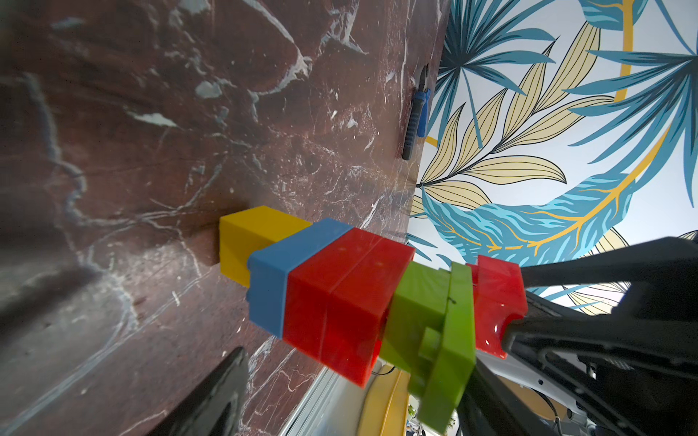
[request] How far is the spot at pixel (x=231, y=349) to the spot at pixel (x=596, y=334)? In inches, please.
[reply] roughly 7.6 in
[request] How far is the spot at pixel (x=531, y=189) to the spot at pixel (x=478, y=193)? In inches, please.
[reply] roughly 4.6 in
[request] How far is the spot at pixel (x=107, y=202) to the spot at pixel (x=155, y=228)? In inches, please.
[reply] roughly 0.8 in
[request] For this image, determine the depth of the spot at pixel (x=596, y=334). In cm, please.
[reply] roughly 9.1 cm
